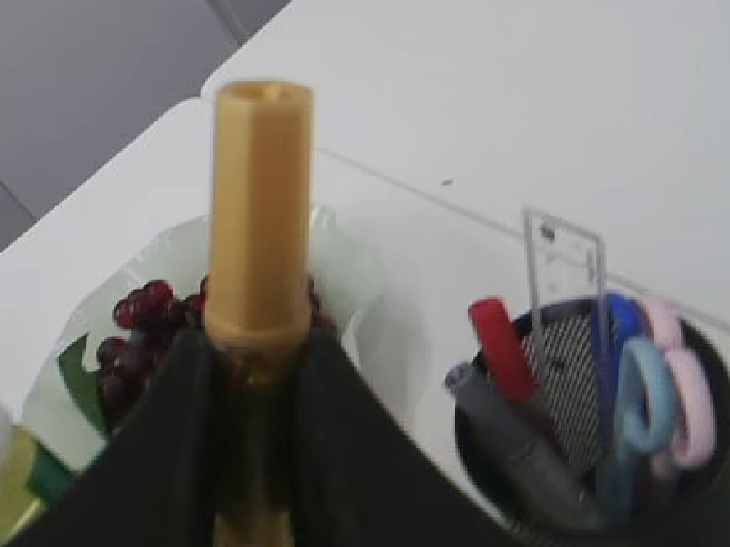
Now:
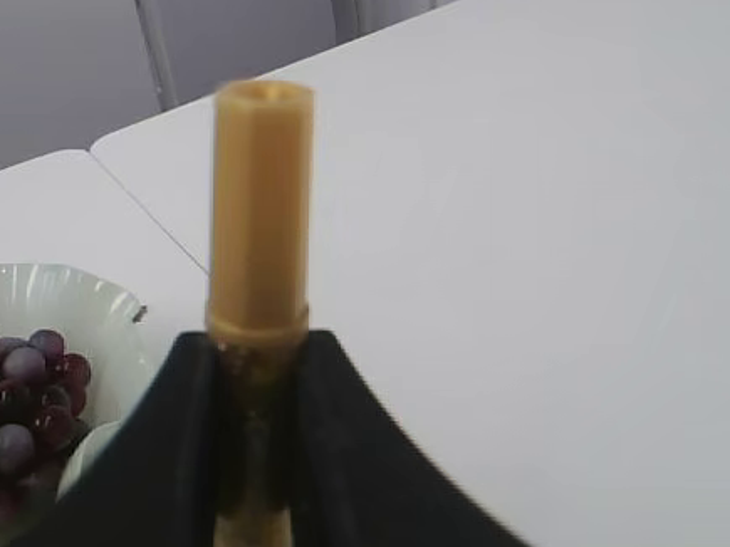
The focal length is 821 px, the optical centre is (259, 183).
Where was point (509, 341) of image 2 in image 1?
[658, 139]
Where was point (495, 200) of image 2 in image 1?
[598, 16]
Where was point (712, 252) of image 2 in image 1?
out of view
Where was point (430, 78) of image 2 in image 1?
out of view
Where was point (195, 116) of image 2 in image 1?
[281, 32]
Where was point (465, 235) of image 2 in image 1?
[582, 59]
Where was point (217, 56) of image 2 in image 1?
out of view
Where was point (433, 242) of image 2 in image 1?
[555, 74]
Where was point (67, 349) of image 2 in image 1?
hidden
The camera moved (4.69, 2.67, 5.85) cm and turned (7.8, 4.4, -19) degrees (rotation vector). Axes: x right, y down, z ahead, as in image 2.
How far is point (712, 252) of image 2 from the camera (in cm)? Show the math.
In image 1: out of view, so can't triangulate
Depth by eye ≈ 43.9 cm
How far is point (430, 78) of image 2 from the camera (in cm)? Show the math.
In image 1: out of view, so can't triangulate
Depth by eye ≈ 72.7 cm
